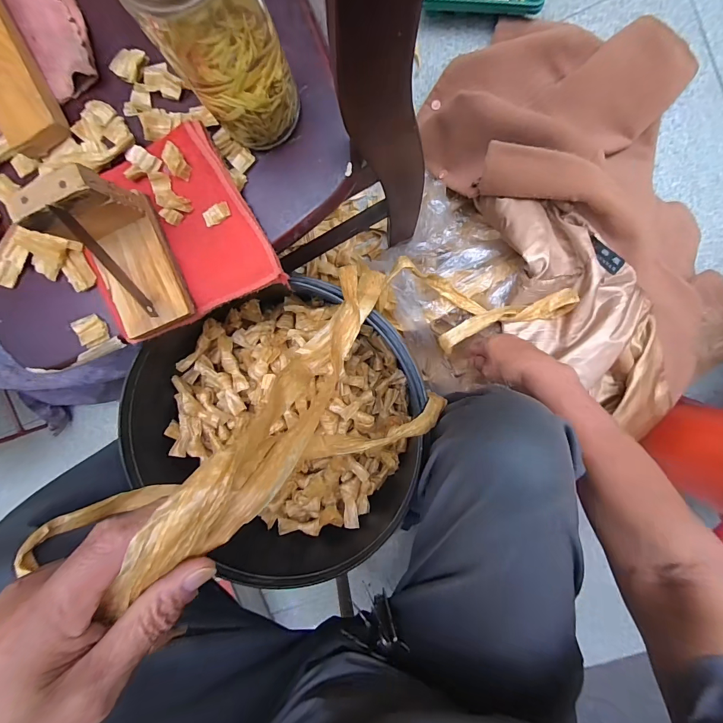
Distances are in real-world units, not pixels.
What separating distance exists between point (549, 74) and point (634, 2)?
21.3 cm

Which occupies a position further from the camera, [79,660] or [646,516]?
[646,516]

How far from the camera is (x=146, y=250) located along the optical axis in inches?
12.25

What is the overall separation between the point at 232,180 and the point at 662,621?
0.487m

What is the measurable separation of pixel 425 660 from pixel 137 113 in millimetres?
558

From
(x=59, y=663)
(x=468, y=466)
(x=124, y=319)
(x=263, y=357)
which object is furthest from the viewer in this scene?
(x=263, y=357)

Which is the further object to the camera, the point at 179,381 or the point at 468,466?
the point at 179,381

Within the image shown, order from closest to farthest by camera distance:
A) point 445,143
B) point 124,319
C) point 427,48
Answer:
1. point 124,319
2. point 445,143
3. point 427,48

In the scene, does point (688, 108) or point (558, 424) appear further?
point (688, 108)

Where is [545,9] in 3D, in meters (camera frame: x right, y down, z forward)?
(0.342, -0.652, 0.686)

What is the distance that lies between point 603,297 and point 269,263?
0.473 metres

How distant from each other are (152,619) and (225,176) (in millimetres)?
306

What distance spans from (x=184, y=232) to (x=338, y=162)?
0.146m

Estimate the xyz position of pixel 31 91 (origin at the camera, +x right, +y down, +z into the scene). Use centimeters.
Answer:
(-27.5, -22.5, 30.8)

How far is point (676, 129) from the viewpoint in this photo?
0.679 metres

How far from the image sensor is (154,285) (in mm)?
315

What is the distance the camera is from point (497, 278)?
567 millimetres

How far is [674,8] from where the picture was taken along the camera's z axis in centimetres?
66.5

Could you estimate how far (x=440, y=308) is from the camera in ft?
1.927

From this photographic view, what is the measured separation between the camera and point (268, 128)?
290 mm

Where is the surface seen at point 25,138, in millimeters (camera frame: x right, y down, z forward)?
(-286, -190, 314)

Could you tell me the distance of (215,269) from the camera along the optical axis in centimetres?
32.4

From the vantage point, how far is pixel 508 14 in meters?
0.658
